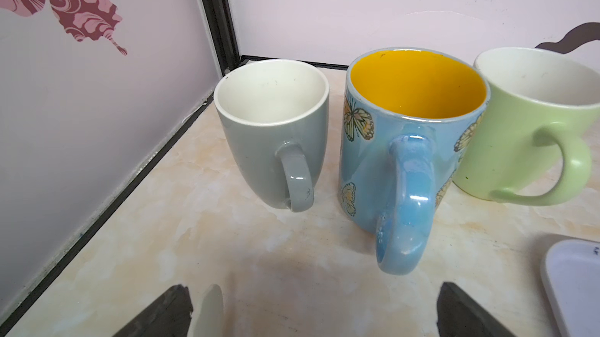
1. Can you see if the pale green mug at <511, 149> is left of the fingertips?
No
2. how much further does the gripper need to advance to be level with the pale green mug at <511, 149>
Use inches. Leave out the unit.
3.9
